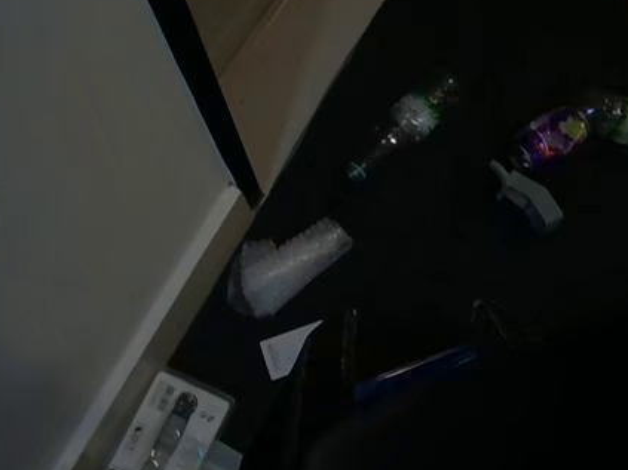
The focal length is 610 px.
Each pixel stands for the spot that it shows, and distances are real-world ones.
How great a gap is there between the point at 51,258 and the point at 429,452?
44.7 cm

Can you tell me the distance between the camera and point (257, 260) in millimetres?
753

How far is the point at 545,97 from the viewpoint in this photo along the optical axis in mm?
851

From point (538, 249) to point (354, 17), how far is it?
1.504 ft

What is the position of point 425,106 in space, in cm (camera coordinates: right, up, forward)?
(14.9, 17.3, 81.1)

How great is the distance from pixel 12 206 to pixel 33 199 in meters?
0.017

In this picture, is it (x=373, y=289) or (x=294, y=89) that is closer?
(x=373, y=289)

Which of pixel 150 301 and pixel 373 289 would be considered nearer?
pixel 150 301

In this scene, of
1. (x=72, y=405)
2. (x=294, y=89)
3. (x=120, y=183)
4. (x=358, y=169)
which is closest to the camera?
(x=120, y=183)

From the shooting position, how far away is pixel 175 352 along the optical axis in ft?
2.520

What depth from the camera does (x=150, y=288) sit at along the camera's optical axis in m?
0.669

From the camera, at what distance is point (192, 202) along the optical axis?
0.670m

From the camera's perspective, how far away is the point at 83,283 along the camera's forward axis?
54.7cm

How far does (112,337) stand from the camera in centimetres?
63.9

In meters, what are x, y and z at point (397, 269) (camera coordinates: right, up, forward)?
(0.107, -0.045, 0.779)

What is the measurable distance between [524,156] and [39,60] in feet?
1.931

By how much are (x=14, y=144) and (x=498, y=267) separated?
0.568 m

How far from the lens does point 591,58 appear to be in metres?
0.868

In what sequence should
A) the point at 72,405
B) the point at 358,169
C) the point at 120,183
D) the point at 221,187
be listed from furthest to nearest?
the point at 358,169
the point at 221,187
the point at 72,405
the point at 120,183

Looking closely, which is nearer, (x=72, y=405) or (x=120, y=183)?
(x=120, y=183)

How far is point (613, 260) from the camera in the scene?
75.2 centimetres

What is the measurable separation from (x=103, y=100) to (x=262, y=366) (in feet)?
1.320

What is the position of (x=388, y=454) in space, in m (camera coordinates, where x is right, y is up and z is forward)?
(0.011, -0.033, 0.092)
